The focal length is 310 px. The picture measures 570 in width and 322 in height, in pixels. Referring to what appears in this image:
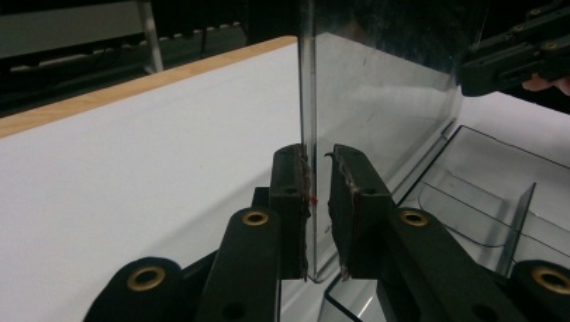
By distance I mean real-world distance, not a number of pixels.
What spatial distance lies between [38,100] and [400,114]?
6.276 ft

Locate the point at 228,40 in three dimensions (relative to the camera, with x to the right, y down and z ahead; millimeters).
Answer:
(-378, -815, 2059)

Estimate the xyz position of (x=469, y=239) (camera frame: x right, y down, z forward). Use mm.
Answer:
(123, 52, 200)

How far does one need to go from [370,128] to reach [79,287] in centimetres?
17.2

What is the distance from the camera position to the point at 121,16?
147.2 centimetres

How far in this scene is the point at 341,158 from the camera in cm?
9.1

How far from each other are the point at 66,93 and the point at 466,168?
1914 mm

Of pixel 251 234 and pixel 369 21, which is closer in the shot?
pixel 251 234

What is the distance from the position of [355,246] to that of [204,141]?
0.21 meters

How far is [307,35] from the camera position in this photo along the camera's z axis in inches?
2.97

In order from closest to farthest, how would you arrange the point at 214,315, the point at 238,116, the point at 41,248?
the point at 214,315 → the point at 41,248 → the point at 238,116

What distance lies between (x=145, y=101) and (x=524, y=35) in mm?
327

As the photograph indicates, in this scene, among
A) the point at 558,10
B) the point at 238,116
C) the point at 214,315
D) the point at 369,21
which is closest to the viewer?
the point at 214,315

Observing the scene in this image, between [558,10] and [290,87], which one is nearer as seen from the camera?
[558,10]

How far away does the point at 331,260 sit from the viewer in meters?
0.12

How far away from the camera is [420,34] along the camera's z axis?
0.496 feet

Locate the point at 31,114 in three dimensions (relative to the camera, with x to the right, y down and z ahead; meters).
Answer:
(-0.256, -0.047, 0.310)

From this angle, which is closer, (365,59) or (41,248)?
(365,59)

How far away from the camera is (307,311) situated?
0.527 feet

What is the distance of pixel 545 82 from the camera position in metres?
0.19

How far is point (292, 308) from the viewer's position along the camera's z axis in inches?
6.36

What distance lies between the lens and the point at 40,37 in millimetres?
1353

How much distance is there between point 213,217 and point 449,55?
18.6 cm
